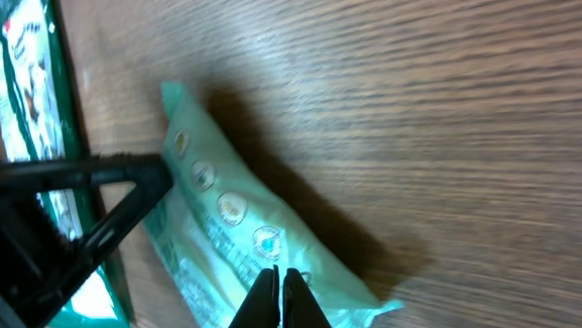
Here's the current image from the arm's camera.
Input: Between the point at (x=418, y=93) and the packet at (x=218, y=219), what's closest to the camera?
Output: The point at (x=418, y=93).
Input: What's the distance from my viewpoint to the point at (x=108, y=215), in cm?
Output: About 13.8 cm.
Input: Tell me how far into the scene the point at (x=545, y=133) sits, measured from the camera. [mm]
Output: About 87 mm.
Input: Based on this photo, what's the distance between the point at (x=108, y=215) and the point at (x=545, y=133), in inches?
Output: About 6.2 in.
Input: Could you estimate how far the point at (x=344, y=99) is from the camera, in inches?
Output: About 4.6 in.
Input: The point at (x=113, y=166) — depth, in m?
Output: About 0.134 m.
